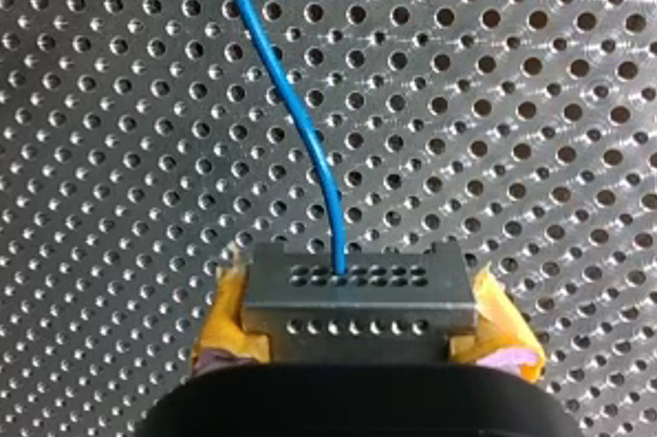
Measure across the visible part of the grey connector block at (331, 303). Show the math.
Physical span ≈ 4.4 cm
Edges: (243, 303), (475, 303)
Span in the image = 475 - 243 = 232 px
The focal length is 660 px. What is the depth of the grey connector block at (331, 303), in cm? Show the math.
Depth = focal length · physical span / span in the image = 660 · 4.4 / 232 = 12.5 cm
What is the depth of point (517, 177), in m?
0.32
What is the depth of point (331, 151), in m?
0.33
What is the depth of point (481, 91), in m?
0.31
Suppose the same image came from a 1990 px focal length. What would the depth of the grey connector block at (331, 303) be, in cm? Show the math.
Depth = focal length · physical span / span in the image = 1990 · 4.4 / 232 = 37.7 cm
